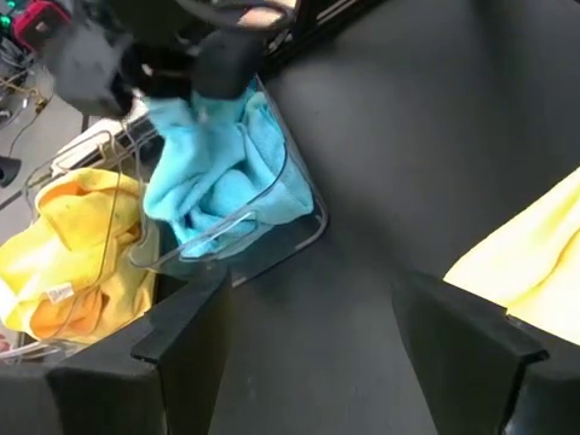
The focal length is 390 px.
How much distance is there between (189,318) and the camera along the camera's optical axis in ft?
0.239

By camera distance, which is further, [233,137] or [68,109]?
[68,109]

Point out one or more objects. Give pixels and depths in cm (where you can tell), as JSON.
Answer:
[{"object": "teal blue towel", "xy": [210, 157], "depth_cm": 34.4}, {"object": "clear basket", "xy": [250, 224]}]

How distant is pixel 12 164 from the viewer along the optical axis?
10.114ft

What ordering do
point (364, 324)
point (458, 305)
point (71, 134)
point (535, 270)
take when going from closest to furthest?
point (458, 305), point (535, 270), point (364, 324), point (71, 134)

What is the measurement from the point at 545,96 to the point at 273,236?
27.1 cm

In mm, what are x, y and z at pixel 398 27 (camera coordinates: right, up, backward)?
(125, 222, -459)

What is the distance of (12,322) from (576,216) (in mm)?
513

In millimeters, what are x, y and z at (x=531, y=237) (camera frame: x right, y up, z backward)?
(163, -14, -268)

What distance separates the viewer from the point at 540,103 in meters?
0.333

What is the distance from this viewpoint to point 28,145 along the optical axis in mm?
3156

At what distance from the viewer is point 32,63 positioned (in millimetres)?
4074

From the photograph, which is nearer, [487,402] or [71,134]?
[487,402]

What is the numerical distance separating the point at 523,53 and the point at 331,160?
200 mm

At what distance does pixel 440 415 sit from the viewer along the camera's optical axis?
8.2 cm

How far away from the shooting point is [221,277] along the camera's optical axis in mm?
95

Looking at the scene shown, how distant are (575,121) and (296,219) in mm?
247

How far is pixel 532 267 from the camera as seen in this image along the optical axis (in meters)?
0.261
